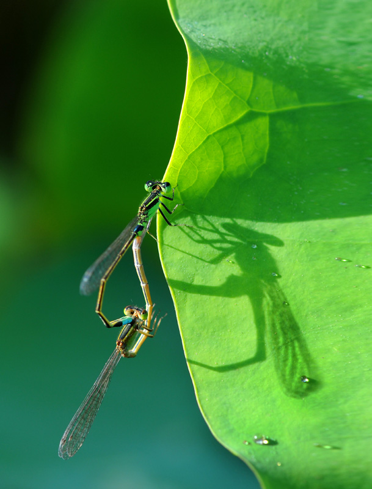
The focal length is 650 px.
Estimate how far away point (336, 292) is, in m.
0.059
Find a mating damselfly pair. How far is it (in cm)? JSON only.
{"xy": [131, 317], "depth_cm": 8.3}
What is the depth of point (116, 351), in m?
0.083
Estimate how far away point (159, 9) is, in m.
0.079
